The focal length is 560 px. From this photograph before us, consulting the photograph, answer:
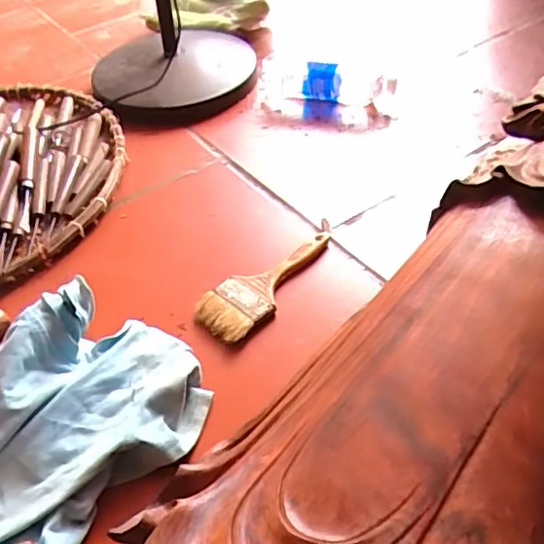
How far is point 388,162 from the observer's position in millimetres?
870

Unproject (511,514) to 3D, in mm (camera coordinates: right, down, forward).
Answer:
(103, 104, 239)

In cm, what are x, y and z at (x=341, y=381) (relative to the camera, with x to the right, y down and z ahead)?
(3.6, 5.8, 29.3)

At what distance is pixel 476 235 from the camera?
0.342 metres

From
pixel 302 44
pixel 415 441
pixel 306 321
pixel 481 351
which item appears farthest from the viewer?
pixel 302 44

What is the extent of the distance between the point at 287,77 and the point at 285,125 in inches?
3.77

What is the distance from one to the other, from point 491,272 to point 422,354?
67 mm

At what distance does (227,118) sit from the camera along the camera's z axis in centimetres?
87.9

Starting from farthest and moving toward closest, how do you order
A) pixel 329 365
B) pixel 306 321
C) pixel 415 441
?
pixel 306 321 → pixel 329 365 → pixel 415 441

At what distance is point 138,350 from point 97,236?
0.231m

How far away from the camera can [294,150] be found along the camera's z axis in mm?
833

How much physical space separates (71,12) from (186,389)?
1.162 meters

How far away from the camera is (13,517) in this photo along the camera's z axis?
417mm

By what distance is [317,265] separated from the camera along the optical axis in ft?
2.092

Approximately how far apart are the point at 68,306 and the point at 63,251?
199 millimetres

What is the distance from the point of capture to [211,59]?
974 mm

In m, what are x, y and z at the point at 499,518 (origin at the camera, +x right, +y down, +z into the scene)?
(0.096, 0.104, 0.236)

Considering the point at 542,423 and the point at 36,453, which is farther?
the point at 36,453

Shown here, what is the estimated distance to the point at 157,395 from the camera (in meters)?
0.474

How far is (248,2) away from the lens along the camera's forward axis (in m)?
1.022

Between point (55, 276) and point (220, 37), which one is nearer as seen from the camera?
point (55, 276)

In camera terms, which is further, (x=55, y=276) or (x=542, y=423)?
(x=55, y=276)

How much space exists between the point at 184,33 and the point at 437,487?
0.958 meters
